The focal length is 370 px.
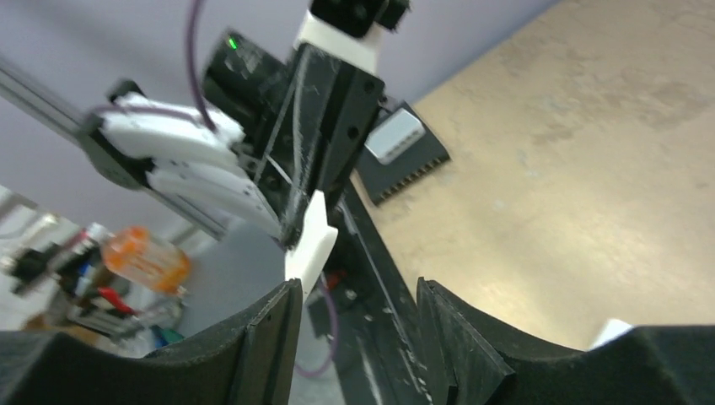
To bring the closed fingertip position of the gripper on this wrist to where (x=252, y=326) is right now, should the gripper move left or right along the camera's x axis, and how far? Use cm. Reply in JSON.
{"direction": "left", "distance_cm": 2.4}

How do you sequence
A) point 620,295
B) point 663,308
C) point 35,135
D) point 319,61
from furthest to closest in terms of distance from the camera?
point 35,135 > point 620,295 > point 663,308 > point 319,61

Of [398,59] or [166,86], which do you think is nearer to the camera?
[166,86]

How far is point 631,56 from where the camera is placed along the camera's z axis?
0.57 metres

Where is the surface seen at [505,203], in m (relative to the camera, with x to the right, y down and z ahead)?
(0.206, -0.006, 0.534)

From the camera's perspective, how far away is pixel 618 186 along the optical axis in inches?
18.48

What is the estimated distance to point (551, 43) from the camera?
667 millimetres

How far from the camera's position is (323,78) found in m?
0.22

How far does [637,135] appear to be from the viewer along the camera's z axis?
19.44 inches

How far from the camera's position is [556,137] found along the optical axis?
55.3 cm

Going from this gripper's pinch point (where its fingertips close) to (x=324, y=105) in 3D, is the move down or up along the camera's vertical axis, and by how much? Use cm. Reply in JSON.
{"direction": "up", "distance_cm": 8.8}

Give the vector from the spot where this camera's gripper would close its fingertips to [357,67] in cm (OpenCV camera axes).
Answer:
(-0.3, -11.4, 8.1)

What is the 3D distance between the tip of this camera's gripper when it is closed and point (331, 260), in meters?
0.49

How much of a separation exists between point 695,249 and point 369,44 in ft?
1.37

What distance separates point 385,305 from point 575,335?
24.4 centimetres

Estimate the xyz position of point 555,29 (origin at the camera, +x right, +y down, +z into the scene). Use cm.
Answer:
(35.9, -33.4, 68.3)

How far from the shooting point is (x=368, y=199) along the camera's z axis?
0.67 metres

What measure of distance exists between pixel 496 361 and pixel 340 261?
1.871ft

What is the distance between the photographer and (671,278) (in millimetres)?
389

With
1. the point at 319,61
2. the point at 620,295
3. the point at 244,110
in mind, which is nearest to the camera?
the point at 319,61

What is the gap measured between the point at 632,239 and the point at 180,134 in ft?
1.74

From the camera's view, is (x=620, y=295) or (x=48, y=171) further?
(x=48, y=171)

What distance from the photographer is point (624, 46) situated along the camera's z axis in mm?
584

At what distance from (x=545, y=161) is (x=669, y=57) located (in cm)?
23.9

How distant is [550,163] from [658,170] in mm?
127

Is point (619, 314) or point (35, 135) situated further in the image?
point (35, 135)

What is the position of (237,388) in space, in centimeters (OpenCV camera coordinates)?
(-2.2, 3.2, 6.4)
